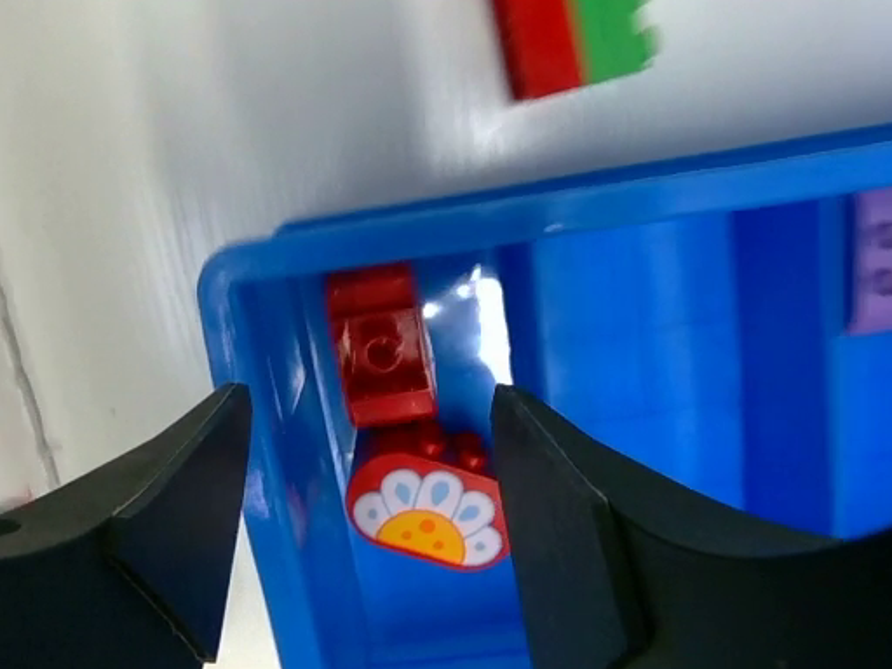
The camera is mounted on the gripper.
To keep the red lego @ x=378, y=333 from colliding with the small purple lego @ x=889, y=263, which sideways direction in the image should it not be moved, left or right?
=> right
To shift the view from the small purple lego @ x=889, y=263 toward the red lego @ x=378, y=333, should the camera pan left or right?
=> left
